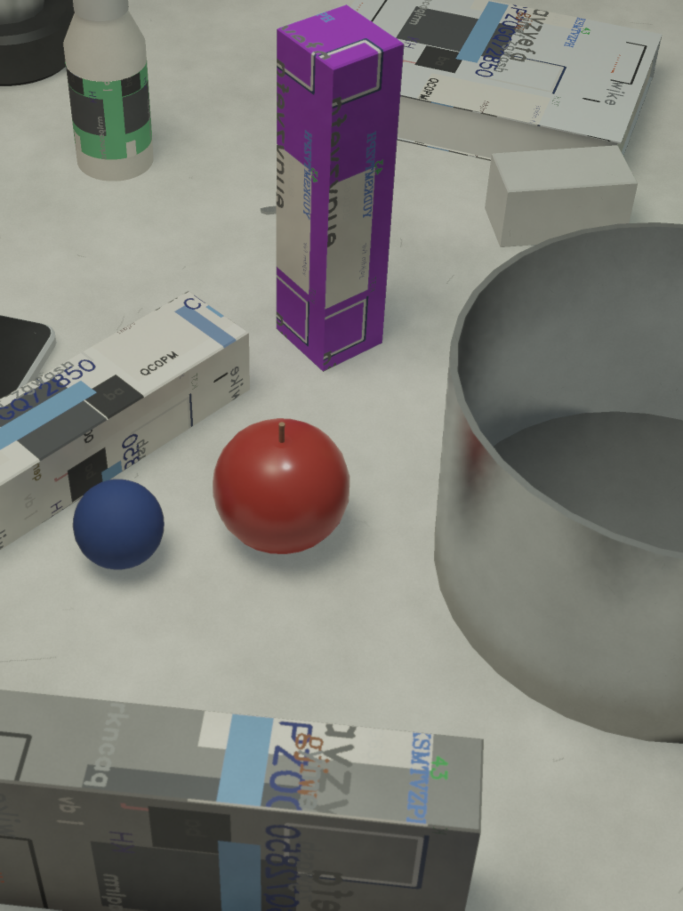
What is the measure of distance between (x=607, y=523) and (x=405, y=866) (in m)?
0.24

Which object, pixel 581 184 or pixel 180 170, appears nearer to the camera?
pixel 581 184

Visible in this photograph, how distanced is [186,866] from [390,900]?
0.07 metres

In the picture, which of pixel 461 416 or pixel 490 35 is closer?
pixel 461 416

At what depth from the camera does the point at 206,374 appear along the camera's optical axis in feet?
2.23

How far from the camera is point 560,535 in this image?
515 mm

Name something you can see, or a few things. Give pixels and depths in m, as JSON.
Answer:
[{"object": "box", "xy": [334, 181], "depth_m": 0.645}]

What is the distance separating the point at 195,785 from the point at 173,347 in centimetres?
27.2

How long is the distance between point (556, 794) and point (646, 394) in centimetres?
22.5

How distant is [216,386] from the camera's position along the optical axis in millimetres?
692

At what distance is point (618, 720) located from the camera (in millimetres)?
572

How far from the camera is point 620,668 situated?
548mm

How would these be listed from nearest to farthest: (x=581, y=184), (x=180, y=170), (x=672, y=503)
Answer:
(x=672, y=503) < (x=581, y=184) < (x=180, y=170)

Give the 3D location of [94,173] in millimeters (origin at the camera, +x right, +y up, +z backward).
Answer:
(-145, 166, -836)

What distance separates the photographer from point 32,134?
868 millimetres

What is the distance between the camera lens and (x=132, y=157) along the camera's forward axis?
2.725ft

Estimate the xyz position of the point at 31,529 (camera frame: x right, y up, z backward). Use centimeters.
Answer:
(-14.1, -3.4, -64.5)

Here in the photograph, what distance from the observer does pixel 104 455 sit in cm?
65.5
